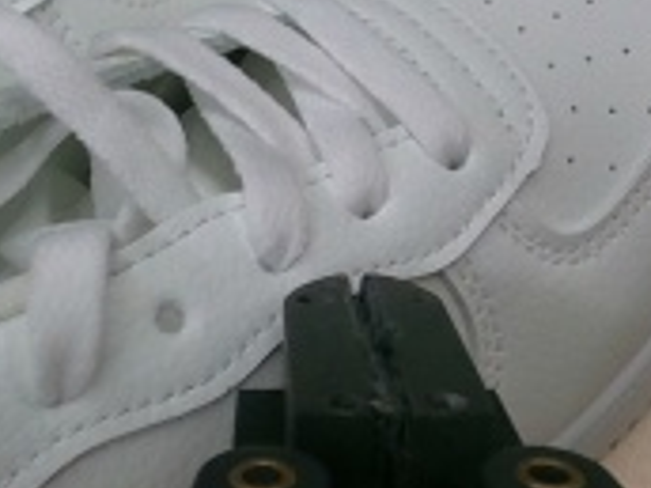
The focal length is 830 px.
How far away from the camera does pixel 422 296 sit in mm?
99

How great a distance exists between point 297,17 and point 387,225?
0.156ft

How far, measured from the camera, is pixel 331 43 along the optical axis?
13.8 centimetres

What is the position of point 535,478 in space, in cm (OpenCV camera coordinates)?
(1.8, 2.1, 7.2)

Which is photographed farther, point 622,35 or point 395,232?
point 622,35

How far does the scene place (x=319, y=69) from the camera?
5.35 inches

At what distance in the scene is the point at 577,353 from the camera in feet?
0.398

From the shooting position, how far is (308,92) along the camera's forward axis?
0.445ft

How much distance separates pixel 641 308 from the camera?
0.128m

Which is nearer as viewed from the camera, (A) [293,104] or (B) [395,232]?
(B) [395,232]

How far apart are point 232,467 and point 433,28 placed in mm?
89

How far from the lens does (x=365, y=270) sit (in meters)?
0.108

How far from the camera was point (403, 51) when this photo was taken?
12.9 cm

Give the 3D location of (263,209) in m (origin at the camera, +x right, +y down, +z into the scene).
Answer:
(-0.008, -0.004, 0.102)

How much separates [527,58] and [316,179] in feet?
0.130

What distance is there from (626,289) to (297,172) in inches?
2.06

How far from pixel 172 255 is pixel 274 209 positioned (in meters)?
0.014

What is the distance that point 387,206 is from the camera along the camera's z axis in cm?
11.3

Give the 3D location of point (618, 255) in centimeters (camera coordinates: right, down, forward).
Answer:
(4.3, 0.2, 12.4)

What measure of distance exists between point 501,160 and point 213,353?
53mm
